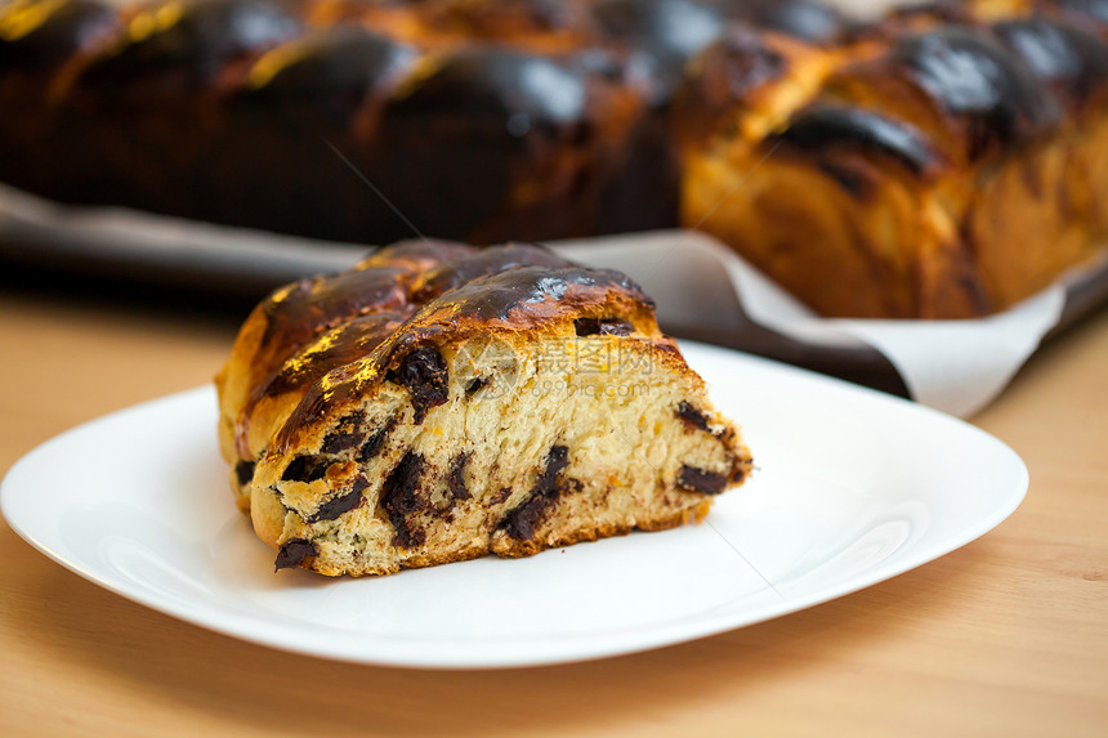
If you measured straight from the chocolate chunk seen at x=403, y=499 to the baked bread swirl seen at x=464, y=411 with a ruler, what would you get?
2.3 cm.

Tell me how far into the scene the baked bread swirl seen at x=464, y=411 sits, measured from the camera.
37.5 cm.

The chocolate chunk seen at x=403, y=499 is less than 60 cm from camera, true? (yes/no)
Yes.

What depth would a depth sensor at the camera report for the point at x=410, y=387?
36.5 cm.

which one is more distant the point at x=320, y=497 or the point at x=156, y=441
The point at x=156, y=441.

